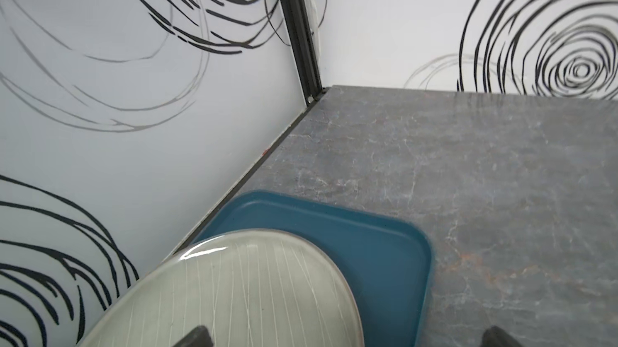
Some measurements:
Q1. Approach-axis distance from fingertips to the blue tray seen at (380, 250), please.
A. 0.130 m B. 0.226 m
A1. A. 0.130 m

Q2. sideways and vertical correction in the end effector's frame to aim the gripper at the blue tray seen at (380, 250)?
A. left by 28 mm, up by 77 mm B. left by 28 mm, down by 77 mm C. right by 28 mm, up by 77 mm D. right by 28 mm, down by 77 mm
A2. D. right by 28 mm, down by 77 mm

